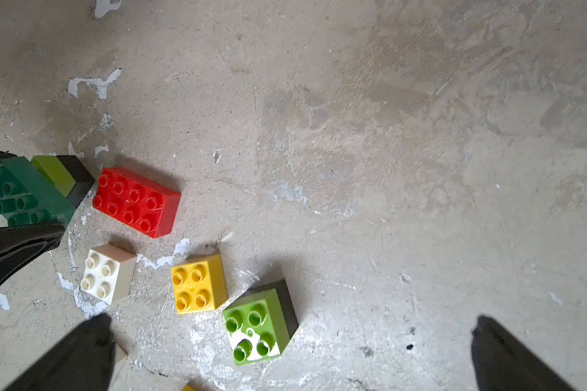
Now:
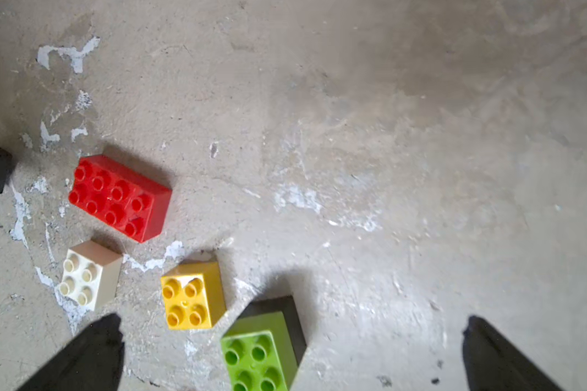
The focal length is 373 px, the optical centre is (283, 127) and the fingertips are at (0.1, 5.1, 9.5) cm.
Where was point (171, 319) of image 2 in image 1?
[180, 304]
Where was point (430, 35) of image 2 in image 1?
[388, 53]
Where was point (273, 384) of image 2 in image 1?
[267, 347]
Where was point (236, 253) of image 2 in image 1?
[236, 245]
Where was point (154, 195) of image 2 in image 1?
[166, 196]
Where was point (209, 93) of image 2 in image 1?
[213, 110]
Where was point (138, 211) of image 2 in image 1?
[153, 209]
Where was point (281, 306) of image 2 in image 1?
[275, 286]
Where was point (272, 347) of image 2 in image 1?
[267, 315]
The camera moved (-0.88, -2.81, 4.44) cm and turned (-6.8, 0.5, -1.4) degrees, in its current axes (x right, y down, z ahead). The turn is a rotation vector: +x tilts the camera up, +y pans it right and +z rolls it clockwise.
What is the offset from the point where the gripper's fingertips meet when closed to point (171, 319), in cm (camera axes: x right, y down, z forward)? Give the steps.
Same point in image 1: (180, 304)
Lens distortion: small
Without the rotation = (180, 304) rotated by (6.8, -0.5, 1.4) degrees = (178, 250)
Shift in y = 250 - 319 = -69 px
Pixels from centre = 250 - 127 = 123 px
Depth = (focal length * move down - pixels from centre * move ahead) / shift = (373 * (-2.81) - 123 * 4.44) / (-69) = (-1048.13 - 546.12) / (-69) = -1594.25 / (-69) = 23.1 cm
Right of the camera ~ -7.0 cm
Down from the camera ~ 11.1 cm
Offset = (right, down, depth) - fingertips = (-7.0, 11.1, 23.1) - (0.1, 5.1, 9.5) = (-7.1, 6.0, 13.6) cm
If I closed now, would that point be between the fingertips? no
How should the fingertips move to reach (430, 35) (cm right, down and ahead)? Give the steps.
Same point in image 1: (388, 53)
Lens distortion: small
Without the rotation = (388, 53) rotated by (6.8, -0.5, 1.4) degrees = (390, 9)
Shift in x = 390 - 430 = -40 px
Pixels from centre = 390 - 283 = 107 px
Depth = (focal length * move right - pixels from centre * move ahead) / shift = (373 * (-0.88) - 107 * 4.44) / (-40) = (-328.24 - 475.08) / (-40) = -803.32 / (-40) = 20.1 cm
Right of the camera ~ 7.9 cm
Down from the camera ~ -4.7 cm
Offset = (right, down, depth) - fingertips = (7.9, -4.7, 20.1) - (0.1, 5.1, 9.5) = (7.8, -9.8, 10.6) cm
If I closed now, would that point be between the fingertips? no
